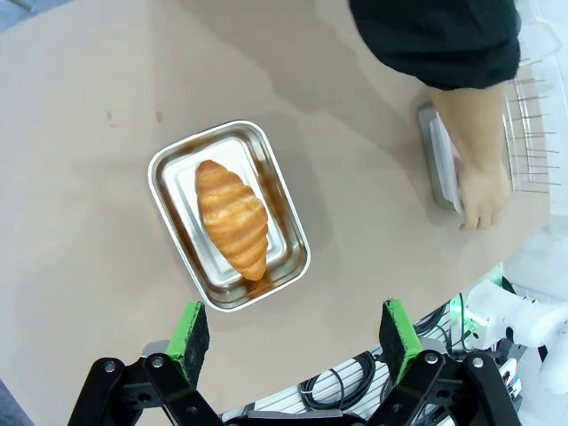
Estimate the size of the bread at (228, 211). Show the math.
True size ≈ 12.5 cm
Endpoints: (197, 171), (266, 259)
Apparent size = √((266 - 197)² + (259 - 171)²) = 112 px
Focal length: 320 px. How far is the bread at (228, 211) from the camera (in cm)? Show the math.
Distance = focal length · true size / apparent size = 320 · 12.5 / 112 = 35.7 cm
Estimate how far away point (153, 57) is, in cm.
31.7
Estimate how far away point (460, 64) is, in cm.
18.5
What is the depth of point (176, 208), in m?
0.347
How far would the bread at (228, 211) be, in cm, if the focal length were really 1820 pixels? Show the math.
Distance = focal length · true size / apparent size = 1820 · 12.5 / 112 = 203.1 cm
